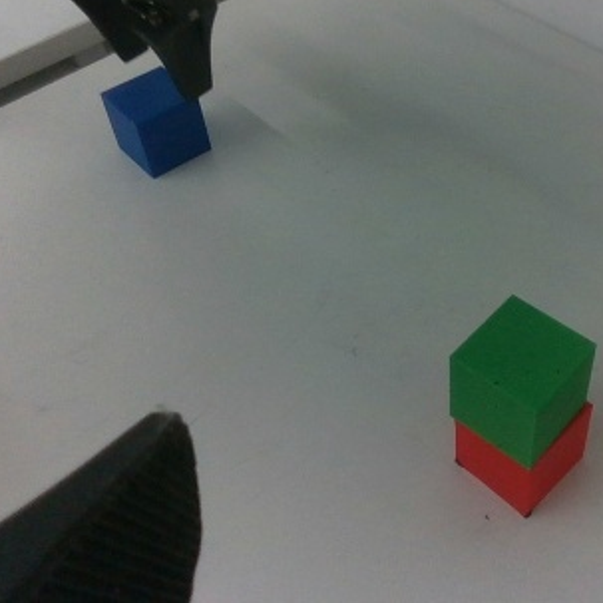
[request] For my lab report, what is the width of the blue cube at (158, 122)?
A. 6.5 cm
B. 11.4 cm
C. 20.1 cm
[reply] A.
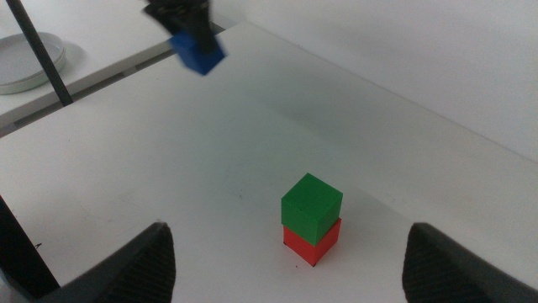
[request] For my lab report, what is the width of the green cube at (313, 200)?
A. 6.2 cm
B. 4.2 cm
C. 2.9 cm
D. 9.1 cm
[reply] A.
